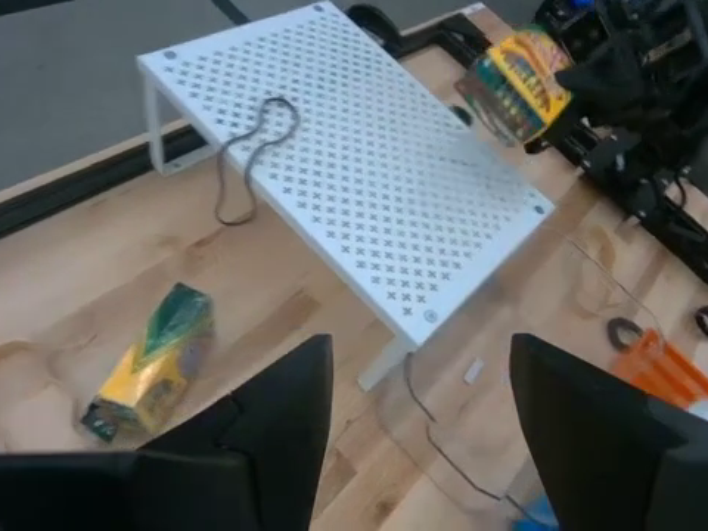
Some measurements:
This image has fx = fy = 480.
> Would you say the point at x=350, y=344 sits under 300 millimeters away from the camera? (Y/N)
N
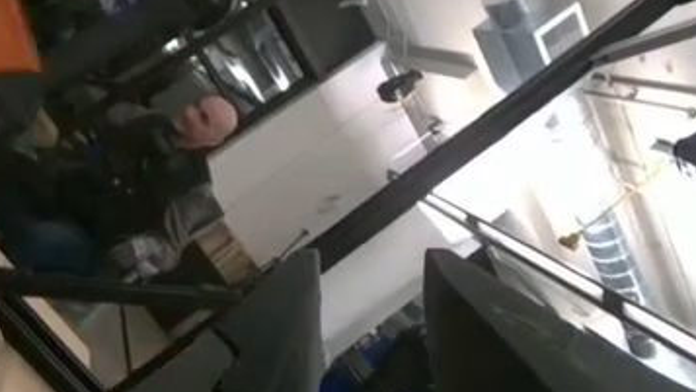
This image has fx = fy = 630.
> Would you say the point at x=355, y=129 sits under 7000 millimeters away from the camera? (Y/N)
Y
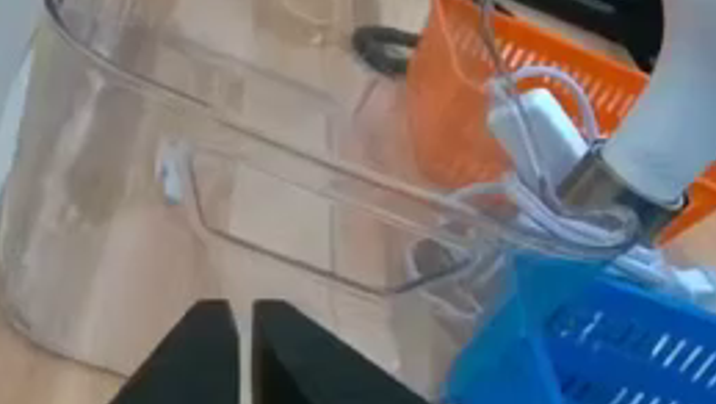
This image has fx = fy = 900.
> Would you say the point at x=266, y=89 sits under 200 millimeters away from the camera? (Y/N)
N
